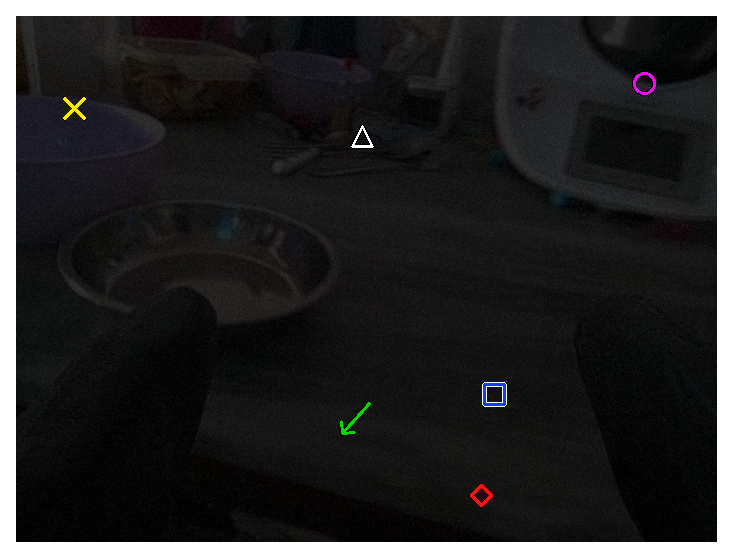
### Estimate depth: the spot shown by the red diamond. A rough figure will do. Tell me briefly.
Depth: 0.22m.

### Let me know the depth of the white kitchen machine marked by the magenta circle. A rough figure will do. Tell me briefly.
Its depth is about 0.56m.

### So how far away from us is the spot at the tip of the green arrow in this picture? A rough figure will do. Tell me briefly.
Looks like 0.23m.

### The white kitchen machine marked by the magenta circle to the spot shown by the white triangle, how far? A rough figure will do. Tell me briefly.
I get 0.29m.

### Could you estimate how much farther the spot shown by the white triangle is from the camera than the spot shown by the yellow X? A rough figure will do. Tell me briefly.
Around 0.27m, I think.

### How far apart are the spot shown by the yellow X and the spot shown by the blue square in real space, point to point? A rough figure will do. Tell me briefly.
Approximately 0.33m.

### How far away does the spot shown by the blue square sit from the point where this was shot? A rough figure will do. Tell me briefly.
0.27m.

